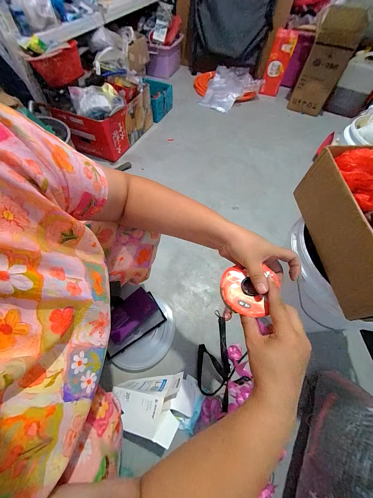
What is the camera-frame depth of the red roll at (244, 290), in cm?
28.8
